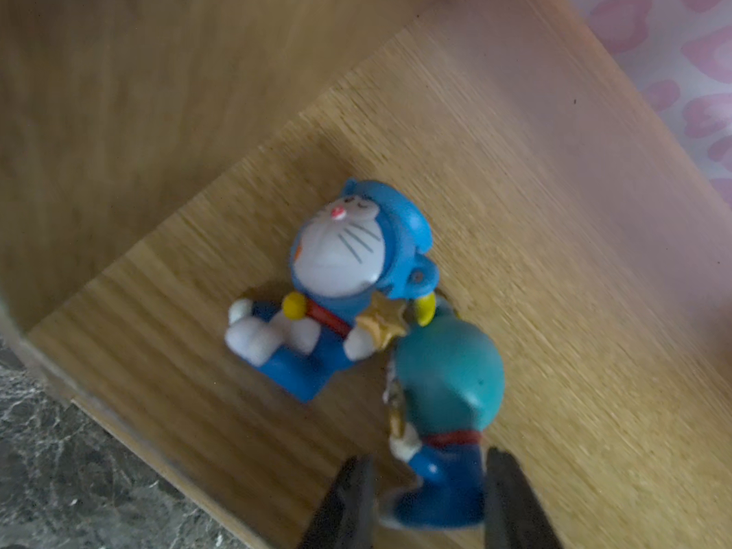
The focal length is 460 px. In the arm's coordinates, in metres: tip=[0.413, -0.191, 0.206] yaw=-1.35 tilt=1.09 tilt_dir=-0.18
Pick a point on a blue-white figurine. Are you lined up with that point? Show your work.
Blue-white figurine: pixel (348, 254)
Where the gripper would land, going straight down: (430, 477)
Error right in the picture ≈ -0.025 m
Error up in the picture ≈ 0.038 m
Picture right, in the arm's axes = (cos(yaw), sin(yaw)) = (cos(-1.35), sin(-1.35)) = (0.219, -0.976)
Picture up, in the arm's axes = (-sin(yaw), cos(yaw)) = (0.976, 0.219)
Move = error right × picture right + error up × picture up = -0.025 × (0.219, -0.976) + 0.038 × (0.976, 0.219) = (0.032, 0.033) m
Goal = tip + move = (0.413, -0.191) + (0.032, 0.033) = (0.445, -0.158) m
Distance to move = √(0.032² + 0.033²) = 0.046 m
Lined up (within 0.02 m)? 0.046 ≥ 0.02, so no
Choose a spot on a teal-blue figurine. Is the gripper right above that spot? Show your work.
Teal-blue figurine: pixel (449, 376)
Where the gripper would land, going straight down: (430, 477)
Error right in the picture ≈ 0.000 m
Error up in the picture ≈ 0.018 m
Picture right, in the arm's axes = (cos(yaw), sin(yaw)) = (cos(-1.35), sin(-1.35)) = (0.219, -0.976)
Picture up, in the arm's axes = (-sin(yaw), cos(yaw)) = (0.976, 0.219)
Move = error right × picture right + error up × picture up = 0.000 × (0.219, -0.976) + 0.018 × (0.976, 0.219) = (0.018, 0.004) m
Goal = tip + move = (0.413, -0.191) + (0.018, 0.004) = (0.431, -0.187) m
Distance to move = √(0.018² + 0.004²) = 0.018 m
Lined up (within 0.02 m)? 0.018 < 0.02, so yes
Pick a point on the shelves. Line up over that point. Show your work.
Shelves: pixel (605, 269)
Where the gripper would land, going straight down: (430, 477)
Error right in the picture ≈ 0.098 m
Error up in the picture ≈ 0.070 m
Picture right, in the arm's axes = (cos(yaw), sin(yaw)) = (cos(-1.35), sin(-1.35)) = (0.219, -0.976)
Picture up, in the arm's axes = (-sin(yaw), cos(yaw)) = (0.976, 0.219)
Move = error right × picture right + error up × picture up = 0.098 × (0.219, -0.976) + 0.070 × (0.976, 0.219) = (0.090, -0.080) m
Goal = tip + move = (0.413, -0.191) + (0.090, -0.080) = (0.503, -0.271) m
Distance to move = √(0.090² + (-0.080)²) = 0.120 m
Lined up already (within 0.02 m)? 0.120 ≥ 0.02, so no
